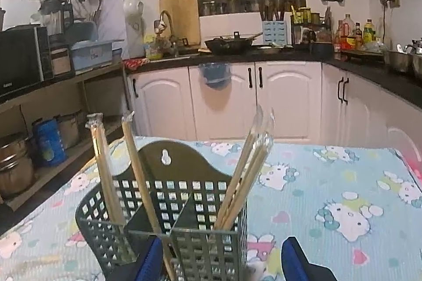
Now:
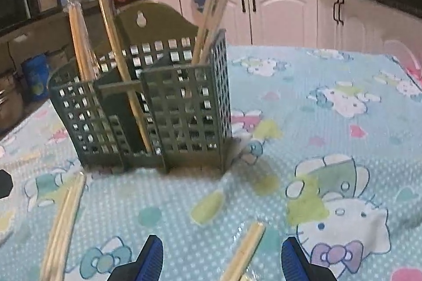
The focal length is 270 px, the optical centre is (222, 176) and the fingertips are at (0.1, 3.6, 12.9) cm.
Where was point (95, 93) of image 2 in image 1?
[125, 235]
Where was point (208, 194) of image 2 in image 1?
out of view
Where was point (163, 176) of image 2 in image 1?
out of view
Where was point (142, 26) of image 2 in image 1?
[166, 164]
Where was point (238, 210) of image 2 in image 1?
out of view
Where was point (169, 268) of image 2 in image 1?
out of view
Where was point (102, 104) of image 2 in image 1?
[132, 245]
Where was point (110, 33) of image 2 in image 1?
[135, 169]
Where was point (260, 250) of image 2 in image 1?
out of view
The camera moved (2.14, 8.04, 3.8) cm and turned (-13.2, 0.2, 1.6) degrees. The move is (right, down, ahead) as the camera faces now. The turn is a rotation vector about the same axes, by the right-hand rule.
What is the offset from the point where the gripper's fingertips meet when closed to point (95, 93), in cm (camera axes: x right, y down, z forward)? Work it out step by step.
Match in image 1: (125, 235)
Lens distortion: too large to triangulate
Depth ≈ 22.0 cm
Right of the camera ≈ -11.6 cm
Down from the camera ≈ -7.7 cm
Offset = (right, down, depth) - fingertips = (-11.6, -7.7, 22.0) - (0.1, 3.6, 12.9) = (-11.7, -11.3, 9.1) cm
If I closed now, would that point be between the fingertips? no
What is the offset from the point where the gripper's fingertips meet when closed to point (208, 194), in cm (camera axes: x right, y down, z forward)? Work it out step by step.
Match in image 1: out of view, so can't triangulate
Depth ≈ 23.8 cm
Right of the camera = (x - centre x) * depth / focal length = (208 - 222) * 23.8 / 270 = -1.2 cm
Down from the camera = (y - centre y) * depth / focal length = (194 - 176) * 23.8 / 270 = 1.6 cm
Offset = (right, down, depth) - fingertips = (-1.2, 1.6, 23.8) - (0.1, 3.6, 12.9) = (-1.3, -2.0, 10.9) cm
If I closed now, would that point be between the fingertips? no
